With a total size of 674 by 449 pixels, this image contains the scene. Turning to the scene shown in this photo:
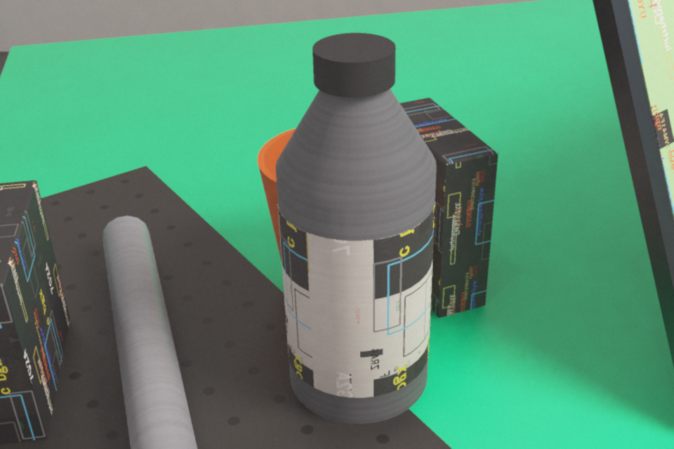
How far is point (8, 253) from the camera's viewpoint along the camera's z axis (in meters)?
0.34

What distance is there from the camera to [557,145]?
58.3 cm

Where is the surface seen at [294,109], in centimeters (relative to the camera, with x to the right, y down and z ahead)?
(-3.2, -8.6, 64.2)

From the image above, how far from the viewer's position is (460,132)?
0.41 meters

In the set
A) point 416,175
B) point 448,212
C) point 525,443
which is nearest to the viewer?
point 416,175

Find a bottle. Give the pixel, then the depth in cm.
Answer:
[357, 238], 31.5 cm

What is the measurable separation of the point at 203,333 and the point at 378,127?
162mm

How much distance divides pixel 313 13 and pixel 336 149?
2724 mm

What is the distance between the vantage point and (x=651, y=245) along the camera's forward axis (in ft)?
1.11

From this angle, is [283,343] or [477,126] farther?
[477,126]

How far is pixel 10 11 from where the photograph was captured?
312.3 cm

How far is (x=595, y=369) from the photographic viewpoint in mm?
393

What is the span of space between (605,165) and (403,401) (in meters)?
0.27

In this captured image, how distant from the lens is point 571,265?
0.46 meters

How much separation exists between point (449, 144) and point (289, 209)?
10.5 cm

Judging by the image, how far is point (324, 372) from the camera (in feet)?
1.16

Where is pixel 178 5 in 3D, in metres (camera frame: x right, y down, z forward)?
(-0.553, -0.767, 3.004)

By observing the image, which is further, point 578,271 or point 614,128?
point 614,128
